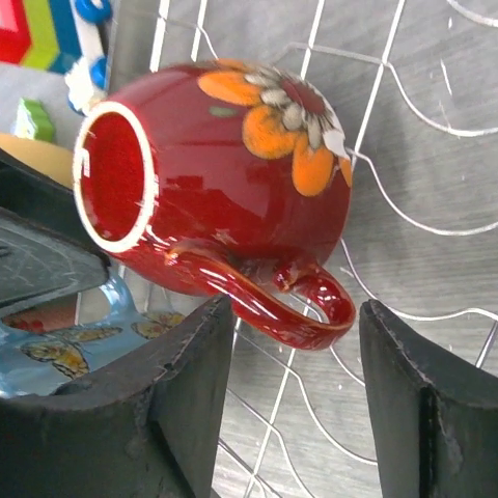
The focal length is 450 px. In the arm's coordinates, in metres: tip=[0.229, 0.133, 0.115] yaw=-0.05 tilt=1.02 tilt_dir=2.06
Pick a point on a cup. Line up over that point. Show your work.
Cup: at (26, 362)
Where the gripper would land: (339, 299)
Offset right in the image ~ -0.122 m
Offset up in the image ~ -0.033 m
Image right, in the arm's axes = (cos(yaw), sin(yaw)) = (cos(-0.05), sin(-0.05)) = (0.999, -0.050)
Image up, in the arm's axes = (-sin(yaw), cos(yaw)) = (0.050, 0.999)
Move = offset right * image right + offset up * image up = -0.122 * (0.999, -0.050) + (-0.033) * (0.050, 0.999) = (-0.124, -0.027) m
Target = tip + move = (0.229, 0.133) + (-0.124, -0.027) = (0.105, 0.106) m
Distance to move = sqrt((-0.124)**2 + (-0.027)**2) = 0.127 m
Lined up to begin with (within 0.02 m)? 0.127 >= 0.02, so no
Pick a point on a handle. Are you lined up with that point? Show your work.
Handle: at (197, 258)
Where the gripper would land: (339, 299)
Offset right in the image ~ -0.029 m
Offset up in the image ~ 0.017 m
Image right, in the arm's axes = (cos(yaw), sin(yaw)) = (cos(-0.05), sin(-0.05)) = (0.999, -0.050)
Image up, in the arm's axes = (-sin(yaw), cos(yaw)) = (0.050, 0.999)
Move = offset right * image right + offset up * image up = -0.029 * (0.999, -0.050) + 0.017 * (0.050, 0.999) = (-0.028, 0.018) m
Target = tip + move = (0.229, 0.133) + (-0.028, 0.018) = (0.201, 0.151) m
Distance to move = sqrt((-0.028)**2 + 0.018**2) = 0.033 m
Lined up (within 0.02 m)? 0.033 >= 0.02, so no
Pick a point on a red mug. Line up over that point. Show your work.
Red mug: at (213, 166)
Where the gripper would land: (339, 299)
Offset right in the image ~ -0.025 m
Offset up in the image ~ 0.048 m
Image right, in the arm's axes = (cos(yaw), sin(yaw)) = (cos(-0.05), sin(-0.05)) = (0.999, -0.050)
Image up, in the arm's axes = (-sin(yaw), cos(yaw)) = (0.050, 0.999)
Move = offset right * image right + offset up * image up = -0.025 * (0.999, -0.050) + 0.048 * (0.050, 0.999) = (-0.023, 0.049) m
Target = tip + move = (0.229, 0.133) + (-0.023, 0.049) = (0.206, 0.182) m
Distance to move = sqrt((-0.023)**2 + 0.049**2) = 0.054 m
Lined up to begin with (within 0.02 m)? 0.054 >= 0.02, so no
